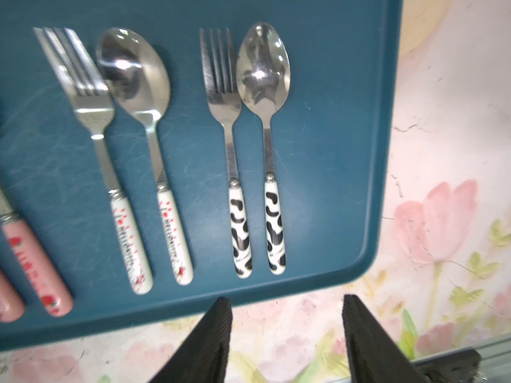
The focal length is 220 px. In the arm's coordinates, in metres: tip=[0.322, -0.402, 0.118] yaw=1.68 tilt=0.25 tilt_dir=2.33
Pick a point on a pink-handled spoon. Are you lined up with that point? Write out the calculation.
Pink-handled spoon: at (47, 282)
Spot straight below the gripper: (266, 217)
Gap right in the image ≈ -0.161 m
Gap up in the image ≈ -0.033 m
Image right, in the arm's axes = (cos(yaw), sin(yaw)) = (cos(1.68), sin(1.68)) = (-0.109, 0.994)
Image up, in the arm's axes = (-sin(yaw), cos(yaw)) = (-0.994, -0.109)
Move = gap right × image right + gap up × image up = -0.161 × (-0.109, 0.994) + (-0.033) × (-0.994, -0.109) = (0.050, -0.156) m
New position = tip + move = (0.322, -0.402) + (0.050, -0.156) = (0.372, -0.558) m
Distance to move = √(0.050² + (-0.156)²) = 0.164 m
Lined up (within 0.02 m)? 0.164 ≥ 0.02, so no
